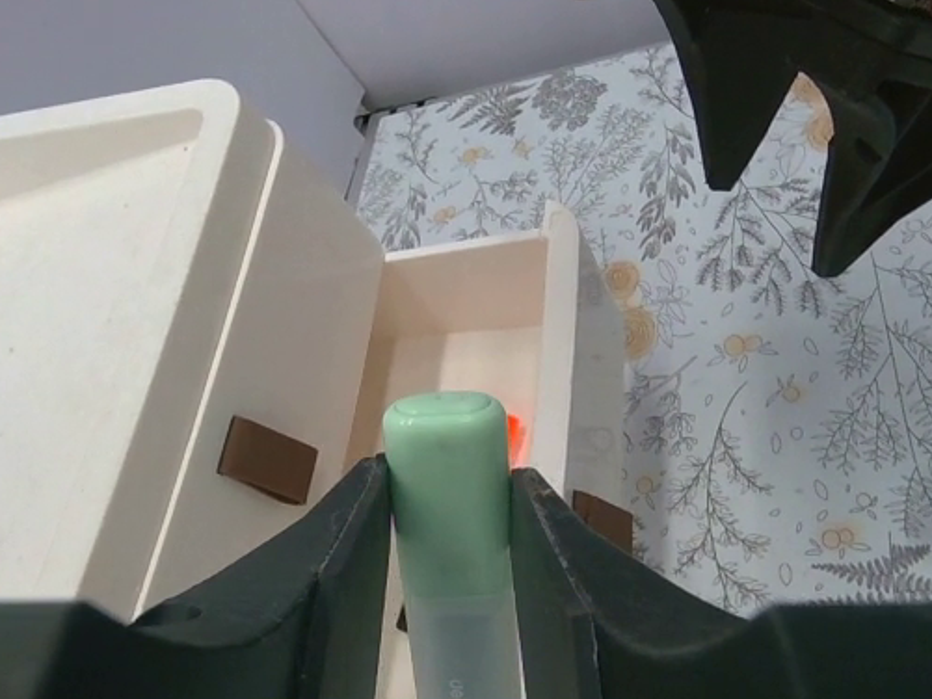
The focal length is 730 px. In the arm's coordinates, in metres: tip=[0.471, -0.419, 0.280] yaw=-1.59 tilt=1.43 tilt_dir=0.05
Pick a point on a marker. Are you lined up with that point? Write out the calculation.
Marker: pixel (443, 439)
Where the gripper would land if lowered vertically: (449, 479)
Error right in the image ≈ 0.007 m
Error up in the image ≈ 0.001 m
Image right, in the arm's axes = (cos(yaw), sin(yaw)) = (cos(-1.59), sin(-1.59)) = (-0.019, -1.000)
Image up, in the arm's axes = (-sin(yaw), cos(yaw)) = (1.000, -0.019)
Move = error right × image right + error up × image up = 0.007 × (-0.019, -1.000) + 0.001 × (1.000, -0.019) = (0.001, -0.007) m
Goal = tip + move = (0.471, -0.419) + (0.001, -0.007) = (0.472, -0.426) m
Length of the move = √(0.001² + (-0.007)²) = 0.007 m
Lined up (within 0.02 m)? 0.007 < 0.02, so yes
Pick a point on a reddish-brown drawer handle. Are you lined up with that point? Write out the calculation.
Reddish-brown drawer handle: pixel (261, 458)
Where the gripper would land if lowered vertically: (449, 479)
Error right in the image ≈ -0.096 m
Error up in the image ≈ 0.045 m
Image right, in the arm's axes = (cos(yaw), sin(yaw)) = (cos(-1.59), sin(-1.59)) = (-0.019, -1.000)
Image up, in the arm's axes = (-sin(yaw), cos(yaw)) = (1.000, -0.019)
Move = error right × image right + error up × image up = -0.096 × (-0.019, -1.000) + 0.045 × (1.000, -0.019) = (0.047, 0.095) m
Goal = tip + move = (0.471, -0.419) + (0.047, 0.095) = (0.518, -0.324) m
Length of the move = √(0.047² + 0.095²) = 0.106 m
Lined up (within 0.02 m)? 0.106 ≥ 0.02, so no
